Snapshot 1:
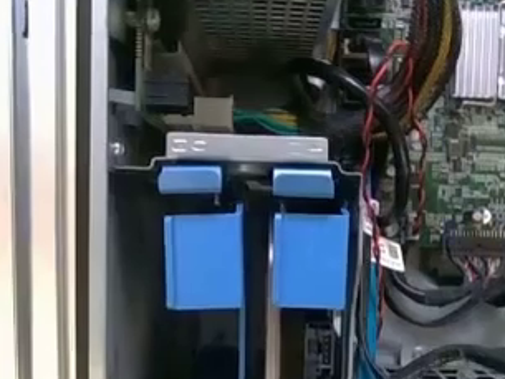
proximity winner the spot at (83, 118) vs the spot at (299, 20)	the spot at (83, 118)
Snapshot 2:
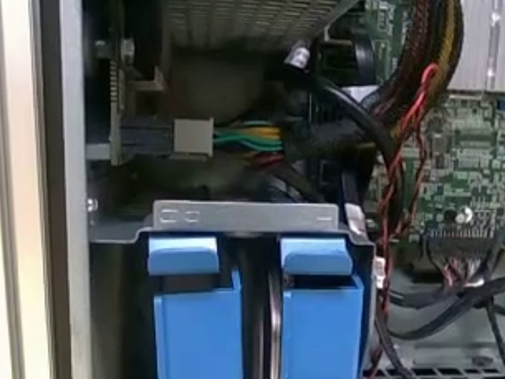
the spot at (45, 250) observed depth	0.300 meters
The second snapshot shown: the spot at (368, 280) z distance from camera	0.163 meters
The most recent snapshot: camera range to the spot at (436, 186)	0.301 meters
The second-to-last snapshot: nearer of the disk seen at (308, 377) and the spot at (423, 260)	the disk seen at (308, 377)
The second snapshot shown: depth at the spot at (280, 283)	0.160 meters
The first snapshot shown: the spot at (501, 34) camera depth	0.315 meters
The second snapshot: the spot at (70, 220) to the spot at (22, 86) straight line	0.172 meters
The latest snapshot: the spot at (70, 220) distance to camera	0.143 meters
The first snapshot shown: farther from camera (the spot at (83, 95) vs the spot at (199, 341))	the spot at (199, 341)
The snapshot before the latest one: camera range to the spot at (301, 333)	0.184 meters
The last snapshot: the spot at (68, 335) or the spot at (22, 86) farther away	the spot at (22, 86)
